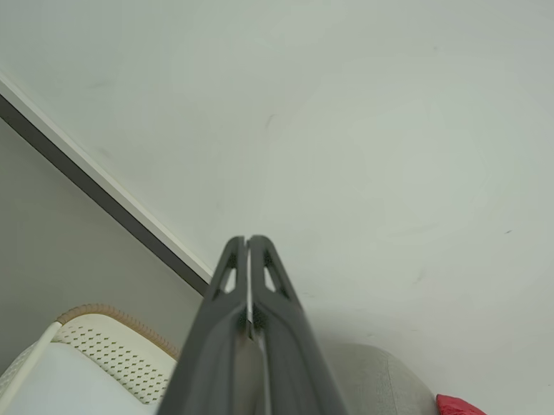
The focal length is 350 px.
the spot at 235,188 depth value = 25.0 inches
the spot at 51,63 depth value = 20.4 inches
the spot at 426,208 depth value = 25.2 inches
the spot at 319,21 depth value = 18.9 inches
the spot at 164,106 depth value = 21.7 inches
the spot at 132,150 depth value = 23.6 inches
